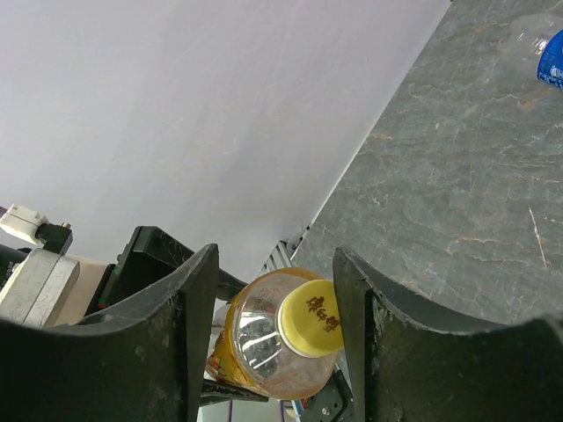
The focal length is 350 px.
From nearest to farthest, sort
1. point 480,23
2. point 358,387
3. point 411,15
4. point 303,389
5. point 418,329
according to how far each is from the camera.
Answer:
point 418,329, point 358,387, point 303,389, point 480,23, point 411,15

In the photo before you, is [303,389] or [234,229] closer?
[303,389]

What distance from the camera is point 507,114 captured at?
0.424 metres

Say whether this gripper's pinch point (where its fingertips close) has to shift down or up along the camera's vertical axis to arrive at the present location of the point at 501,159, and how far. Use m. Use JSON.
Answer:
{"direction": "up", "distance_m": 0.081}

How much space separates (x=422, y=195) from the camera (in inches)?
19.61

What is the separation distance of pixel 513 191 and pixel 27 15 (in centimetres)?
70.3

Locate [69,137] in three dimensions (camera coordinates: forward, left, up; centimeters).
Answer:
(60.2, 37.0, 13.2)

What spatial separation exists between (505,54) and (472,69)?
0.150 feet

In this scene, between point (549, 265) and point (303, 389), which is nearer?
point (303, 389)

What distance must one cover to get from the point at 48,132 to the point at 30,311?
536 mm

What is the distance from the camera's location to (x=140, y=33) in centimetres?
55.5

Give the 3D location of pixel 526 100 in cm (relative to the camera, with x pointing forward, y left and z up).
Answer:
(40.9, -29.6, 13.4)

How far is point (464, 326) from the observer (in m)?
0.065

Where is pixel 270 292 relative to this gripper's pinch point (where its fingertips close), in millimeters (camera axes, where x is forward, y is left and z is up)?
(26, 3, -23)

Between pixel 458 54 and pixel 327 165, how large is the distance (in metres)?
0.323

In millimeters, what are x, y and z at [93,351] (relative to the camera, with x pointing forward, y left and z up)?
(49, 27, -20)

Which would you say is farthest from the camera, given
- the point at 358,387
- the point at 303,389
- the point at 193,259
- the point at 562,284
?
the point at 562,284

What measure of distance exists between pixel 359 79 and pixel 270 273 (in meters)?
0.604

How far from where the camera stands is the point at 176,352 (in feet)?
0.288

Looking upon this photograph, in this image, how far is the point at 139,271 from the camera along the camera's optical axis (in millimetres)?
241

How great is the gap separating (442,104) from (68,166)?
64.9cm

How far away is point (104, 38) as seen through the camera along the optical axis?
21.44 inches

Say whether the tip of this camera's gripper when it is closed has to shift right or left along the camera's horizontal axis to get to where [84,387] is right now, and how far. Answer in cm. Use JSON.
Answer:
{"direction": "left", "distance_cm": 2.8}

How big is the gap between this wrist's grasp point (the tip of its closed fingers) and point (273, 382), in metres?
0.067

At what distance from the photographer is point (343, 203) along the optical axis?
25.90 inches

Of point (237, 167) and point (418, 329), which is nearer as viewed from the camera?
point (418, 329)

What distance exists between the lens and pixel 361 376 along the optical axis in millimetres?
102
